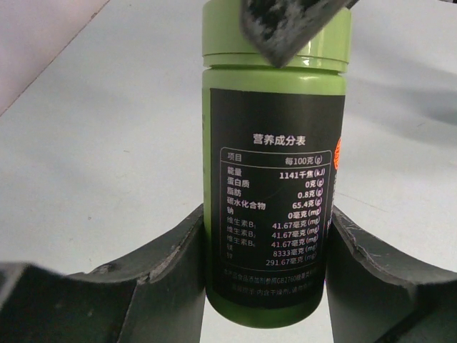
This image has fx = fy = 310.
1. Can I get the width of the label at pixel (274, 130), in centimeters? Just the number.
4.1
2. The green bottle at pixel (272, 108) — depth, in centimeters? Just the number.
8.5
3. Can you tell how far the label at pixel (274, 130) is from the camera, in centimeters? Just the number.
8.7
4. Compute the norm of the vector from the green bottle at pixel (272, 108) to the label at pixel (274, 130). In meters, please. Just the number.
0.006
